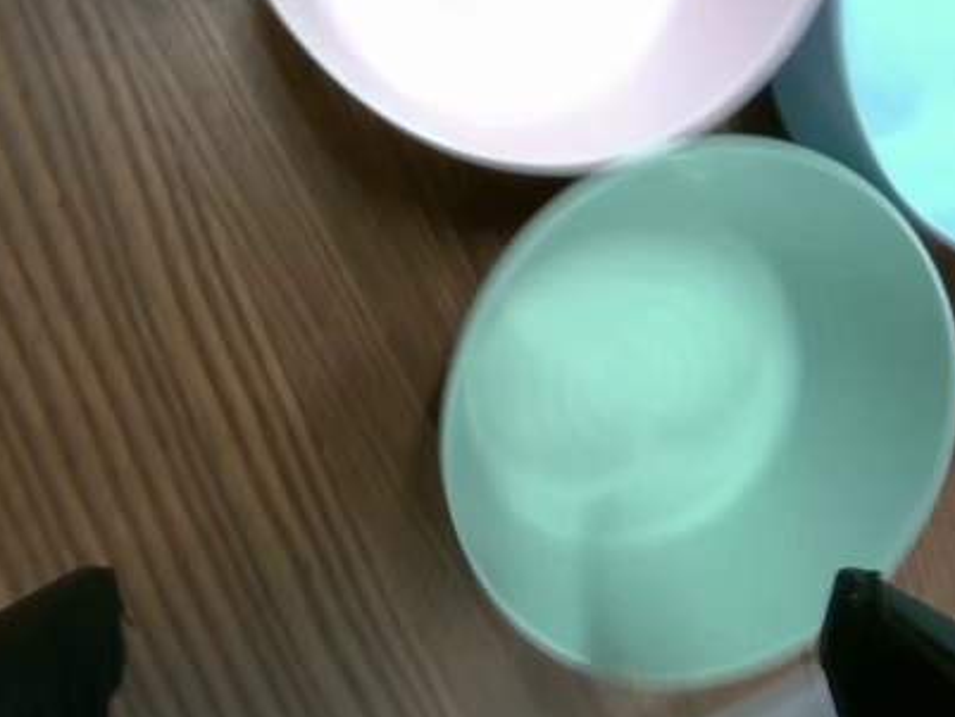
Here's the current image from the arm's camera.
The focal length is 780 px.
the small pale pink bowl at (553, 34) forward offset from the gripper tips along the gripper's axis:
129 mm
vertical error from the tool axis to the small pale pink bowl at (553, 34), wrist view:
up: 55 mm
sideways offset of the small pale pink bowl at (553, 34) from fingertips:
right: 19 mm
